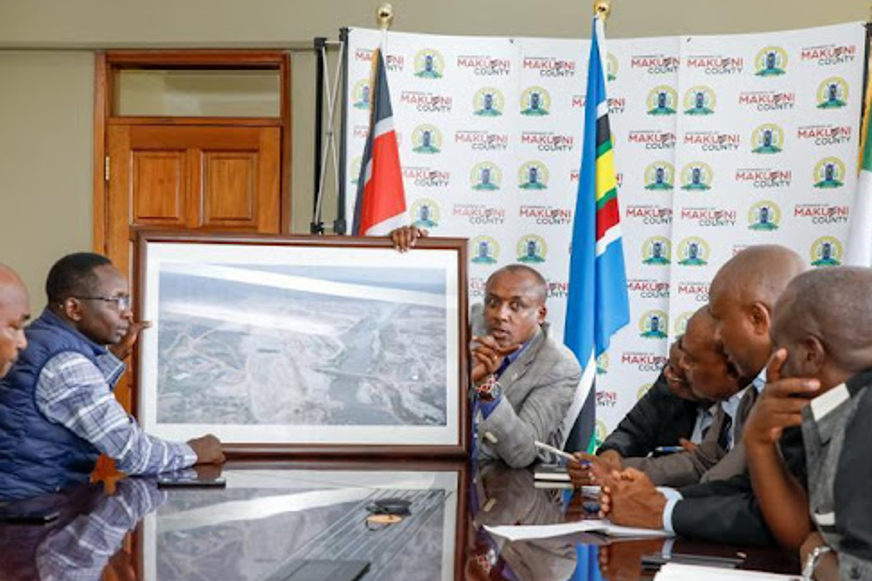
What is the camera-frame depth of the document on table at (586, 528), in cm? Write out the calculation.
Opposite edges: (488, 533), (660, 530)
True size parallel to the image plane ~ 31.0 cm
Apparent size = sqrt((660 - 488)**2 + (533 - 530)**2) = 172 px
Focal length ~ 1110 px
Distance = focal length * true size / apparent size = 1110 * 31.0 / 172 = 200.1 cm
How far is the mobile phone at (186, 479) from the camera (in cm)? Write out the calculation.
Opposite edges: (156, 480), (226, 480)
True size parallel to the image plane ~ 16.0 cm
Apparent size = 226 - 156 = 70 px
Distance = focal length * true size / apparent size = 1110 * 16.0 / 70 = 253.7 cm
